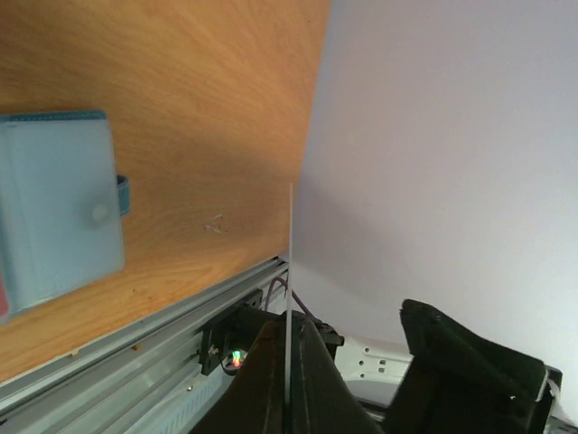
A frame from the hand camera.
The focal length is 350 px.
**Question:** How far off is the spot at <47, 13> from whoever took this picture?
[1] 35 cm [2] 69 cm [3] 18 cm
**Answer:** 3

**Question:** The spot at <116, 296> or the spot at <170, 384>: which one is nearer the camera?
[1] the spot at <170, 384> [2] the spot at <116, 296>
**Answer:** 2

**Question:** Please compute the straight-line distance between the spot at <116, 296> and the spot at <262, 204>.
[1] 31 cm [2] 47 cm
**Answer:** 1

**Question:** I want to know how far the spot at <491, 249> is from the camera.
[1] 33 cm [2] 69 cm
**Answer:** 2

**Question:** Between the spot at <491, 249> and the spot at <47, 13>, how far is it?
[1] 41 cm [2] 76 cm
**Answer:** 2

**Question:** Estimate the distance between the camera and the spot at <390, 278>.
[1] 75 cm [2] 39 cm [3] 11 cm [4] 21 cm
**Answer:** 1

**Question:** Work out how far the spot at <125, 387> is from the camera's viewpoint.
[1] 16 cm [2] 30 cm
**Answer:** 2

**Question:** Please determine how far apart the spot at <170, 384> and the spot at <390, 278> are.
[1] 52 cm [2] 184 cm [3] 347 cm [4] 98 cm
**Answer:** 1

